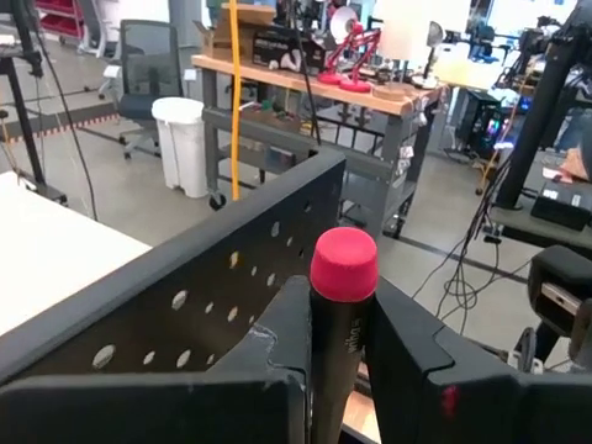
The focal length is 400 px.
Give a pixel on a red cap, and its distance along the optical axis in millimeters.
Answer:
(343, 262), 86 millimeters

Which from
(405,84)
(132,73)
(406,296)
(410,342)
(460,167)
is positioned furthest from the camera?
(460,167)

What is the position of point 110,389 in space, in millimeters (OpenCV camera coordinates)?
(-16, 14, 34)

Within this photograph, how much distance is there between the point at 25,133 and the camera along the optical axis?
7.893ft

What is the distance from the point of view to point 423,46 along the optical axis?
5.789 feet

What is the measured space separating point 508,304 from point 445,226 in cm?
81.3

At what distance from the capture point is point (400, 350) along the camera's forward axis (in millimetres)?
72

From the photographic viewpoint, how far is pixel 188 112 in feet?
9.069

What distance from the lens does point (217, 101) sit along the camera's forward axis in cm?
237.9

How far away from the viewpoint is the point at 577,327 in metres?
0.234

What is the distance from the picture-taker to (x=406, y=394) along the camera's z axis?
7.0cm

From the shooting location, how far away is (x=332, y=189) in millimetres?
191

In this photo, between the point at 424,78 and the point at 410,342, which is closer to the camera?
the point at 410,342

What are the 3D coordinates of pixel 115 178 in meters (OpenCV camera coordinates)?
(-1.386, -0.335, 3.098)

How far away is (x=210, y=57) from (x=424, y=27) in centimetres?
109.0

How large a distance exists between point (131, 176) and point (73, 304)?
329.8 cm

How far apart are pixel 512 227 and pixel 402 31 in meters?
1.134

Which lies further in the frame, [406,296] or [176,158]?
[176,158]
